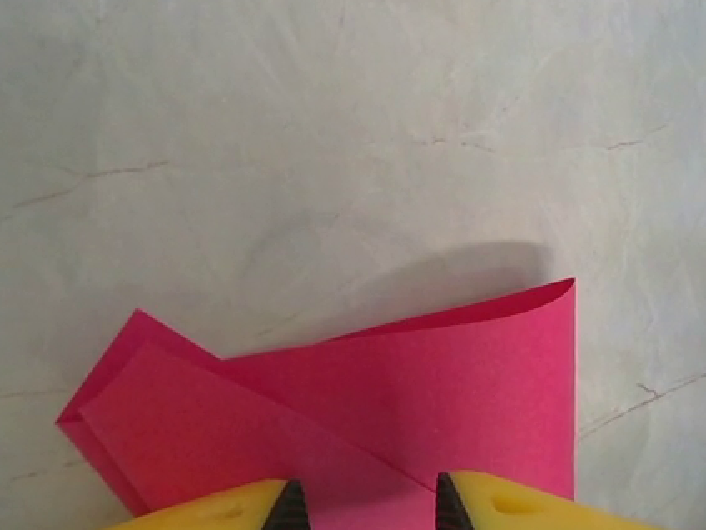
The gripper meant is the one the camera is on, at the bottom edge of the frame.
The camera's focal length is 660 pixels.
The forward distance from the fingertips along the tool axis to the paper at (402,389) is 0.4 inches.
